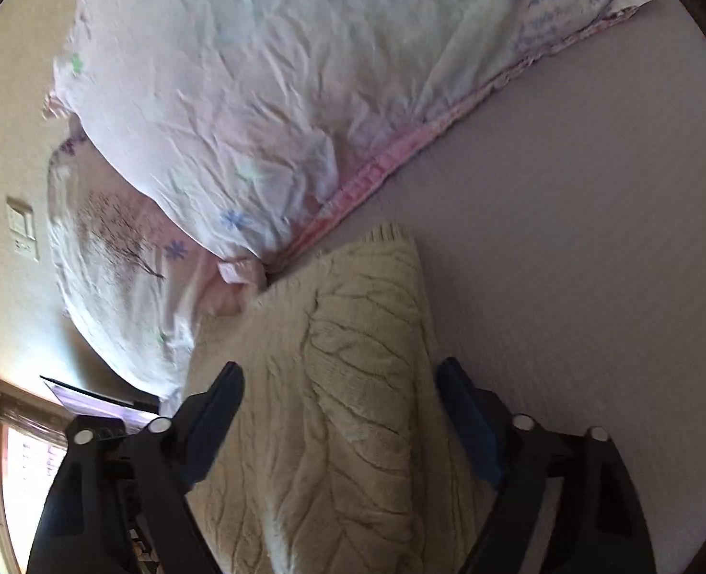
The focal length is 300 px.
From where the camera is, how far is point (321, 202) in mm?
205

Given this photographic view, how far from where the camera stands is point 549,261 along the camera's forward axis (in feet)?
0.329

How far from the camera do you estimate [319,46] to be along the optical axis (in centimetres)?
10.3

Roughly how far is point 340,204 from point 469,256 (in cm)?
11.2

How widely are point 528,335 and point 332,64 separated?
14.8 cm

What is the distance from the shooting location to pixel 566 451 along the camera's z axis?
58 millimetres

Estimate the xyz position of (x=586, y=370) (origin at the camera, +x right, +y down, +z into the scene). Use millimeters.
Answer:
(83, 29, 77)

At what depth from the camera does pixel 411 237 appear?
0.159 m

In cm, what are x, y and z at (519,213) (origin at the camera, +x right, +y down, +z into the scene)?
(7.5, -3.3, 11.6)

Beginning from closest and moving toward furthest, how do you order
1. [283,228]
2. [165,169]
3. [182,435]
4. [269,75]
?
1. [182,435]
2. [269,75]
3. [165,169]
4. [283,228]

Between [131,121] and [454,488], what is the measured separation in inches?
10.16

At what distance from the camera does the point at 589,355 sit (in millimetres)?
78

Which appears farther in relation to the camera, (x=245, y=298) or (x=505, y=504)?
(x=245, y=298)

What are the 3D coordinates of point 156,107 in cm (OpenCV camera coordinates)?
(-11.3, -10.5, 12.0)

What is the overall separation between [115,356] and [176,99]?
18.09 inches

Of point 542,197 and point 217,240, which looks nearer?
point 542,197

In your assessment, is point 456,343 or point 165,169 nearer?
point 456,343

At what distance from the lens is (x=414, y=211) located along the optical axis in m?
0.167

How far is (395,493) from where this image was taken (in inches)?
2.85

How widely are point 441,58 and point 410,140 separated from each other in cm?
6.2

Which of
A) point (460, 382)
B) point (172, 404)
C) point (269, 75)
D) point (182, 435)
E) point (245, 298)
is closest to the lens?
point (182, 435)

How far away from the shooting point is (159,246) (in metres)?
0.258

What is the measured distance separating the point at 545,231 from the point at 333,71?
122 millimetres
